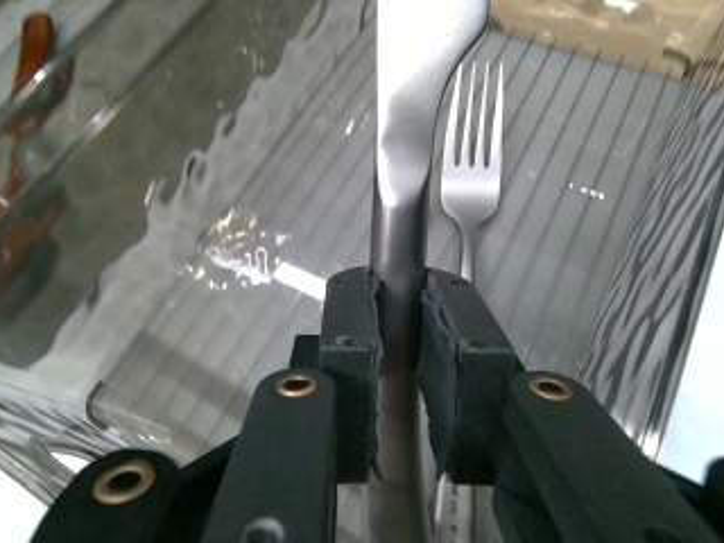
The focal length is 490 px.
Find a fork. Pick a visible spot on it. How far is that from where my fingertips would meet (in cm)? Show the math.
Where the fingertips would meet: at (384, 300), depth ~ 11.2 cm
Fork: at (473, 157), depth ~ 20.6 cm
Forward = object depth - fingertip depth = 20.6 - 11.2 = 9.4 cm
Right of the fingertips ~ 4.5 cm
Down from the fingertips ~ -5.4 cm
Straight-line distance = sqrt(forward**2 + right**2 + down**2) = sqrt(9.4**2 + 4.5**2 + (-5.4)**2) = 11.7 cm
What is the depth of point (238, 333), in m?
0.186
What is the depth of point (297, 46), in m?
0.209
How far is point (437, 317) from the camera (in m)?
0.083
